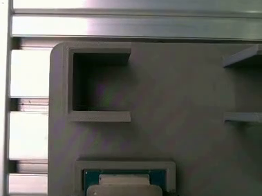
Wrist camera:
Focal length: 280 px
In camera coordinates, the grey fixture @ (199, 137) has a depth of 173 mm.
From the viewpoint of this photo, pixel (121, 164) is 158 mm away.
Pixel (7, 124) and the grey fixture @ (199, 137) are 121 mm apart.
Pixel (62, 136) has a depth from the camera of 166 mm.
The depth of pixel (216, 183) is 173 mm.
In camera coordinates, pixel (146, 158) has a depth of 170 mm.
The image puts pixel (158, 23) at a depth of 180 mm.
